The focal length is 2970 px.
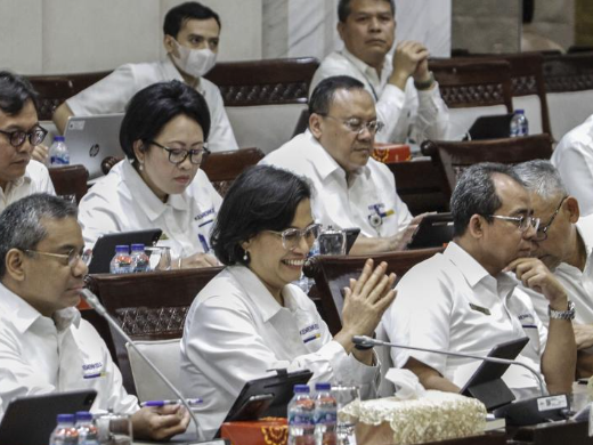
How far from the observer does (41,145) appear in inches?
460

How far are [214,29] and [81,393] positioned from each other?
8060mm

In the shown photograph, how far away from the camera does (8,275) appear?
23.0 feet

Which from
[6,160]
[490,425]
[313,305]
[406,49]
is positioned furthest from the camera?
[406,49]

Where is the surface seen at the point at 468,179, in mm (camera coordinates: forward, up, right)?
(8159, 118, 472)

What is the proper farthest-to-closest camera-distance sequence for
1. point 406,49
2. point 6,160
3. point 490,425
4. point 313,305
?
point 406,49 > point 6,160 > point 313,305 > point 490,425

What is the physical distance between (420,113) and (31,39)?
1928mm

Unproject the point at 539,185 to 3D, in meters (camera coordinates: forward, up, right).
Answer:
(8.74, 0.11, 0.72)

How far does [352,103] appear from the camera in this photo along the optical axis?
11306mm

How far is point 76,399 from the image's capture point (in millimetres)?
5818

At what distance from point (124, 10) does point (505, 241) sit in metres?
6.87

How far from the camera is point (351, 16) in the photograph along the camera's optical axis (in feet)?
47.2

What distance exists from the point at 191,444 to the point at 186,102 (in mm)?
4546

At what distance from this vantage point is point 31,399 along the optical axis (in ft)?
18.6

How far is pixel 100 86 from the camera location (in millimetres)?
13371

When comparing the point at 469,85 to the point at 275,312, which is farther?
the point at 469,85

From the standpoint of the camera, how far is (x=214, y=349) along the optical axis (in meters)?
7.23

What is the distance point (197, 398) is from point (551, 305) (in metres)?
1.41

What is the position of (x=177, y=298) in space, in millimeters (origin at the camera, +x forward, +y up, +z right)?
(7928, -203, -319)

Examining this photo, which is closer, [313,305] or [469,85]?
[313,305]

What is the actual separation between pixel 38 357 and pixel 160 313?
89 centimetres

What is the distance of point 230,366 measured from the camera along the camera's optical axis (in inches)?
284
